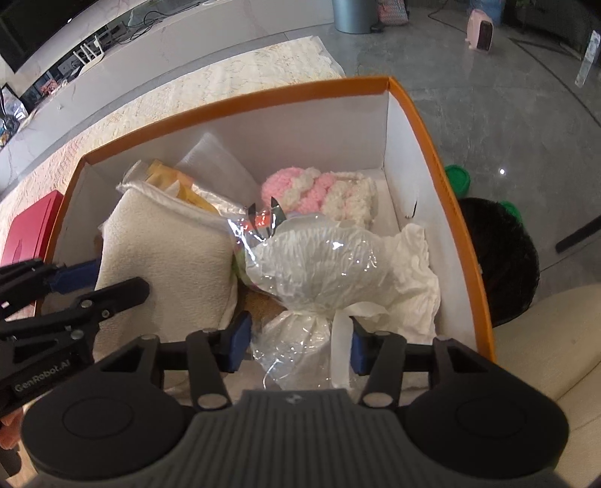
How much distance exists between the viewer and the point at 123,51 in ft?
3.41

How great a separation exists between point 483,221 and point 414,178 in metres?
0.35

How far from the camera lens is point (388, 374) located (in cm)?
6.8

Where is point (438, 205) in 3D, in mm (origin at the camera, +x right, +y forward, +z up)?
(79, 142, 27)

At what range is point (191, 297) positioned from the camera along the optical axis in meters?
0.17

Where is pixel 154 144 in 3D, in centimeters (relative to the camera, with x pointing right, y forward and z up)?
(-11.8, 20.0, 9.1)

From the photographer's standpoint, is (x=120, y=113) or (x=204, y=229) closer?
(x=204, y=229)

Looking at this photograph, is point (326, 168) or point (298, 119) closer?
point (298, 119)

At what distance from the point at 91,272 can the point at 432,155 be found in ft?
0.77

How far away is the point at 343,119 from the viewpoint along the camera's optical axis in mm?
199

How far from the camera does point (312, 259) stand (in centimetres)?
12.7

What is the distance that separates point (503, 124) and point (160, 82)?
66.82 inches

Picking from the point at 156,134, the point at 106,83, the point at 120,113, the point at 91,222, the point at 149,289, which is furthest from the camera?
the point at 106,83

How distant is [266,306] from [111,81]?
1811 mm

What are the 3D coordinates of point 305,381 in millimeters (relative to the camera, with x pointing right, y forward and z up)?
(4, 121, -59)

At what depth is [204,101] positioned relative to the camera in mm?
368

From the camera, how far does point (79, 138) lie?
435 millimetres

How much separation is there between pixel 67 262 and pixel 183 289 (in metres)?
0.13

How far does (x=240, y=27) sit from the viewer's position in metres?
1.15

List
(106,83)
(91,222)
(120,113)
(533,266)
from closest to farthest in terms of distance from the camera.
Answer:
(91,222) < (533,266) < (120,113) < (106,83)

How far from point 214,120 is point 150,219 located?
0.09m

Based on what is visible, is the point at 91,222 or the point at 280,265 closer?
the point at 280,265

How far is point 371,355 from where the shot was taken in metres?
0.09
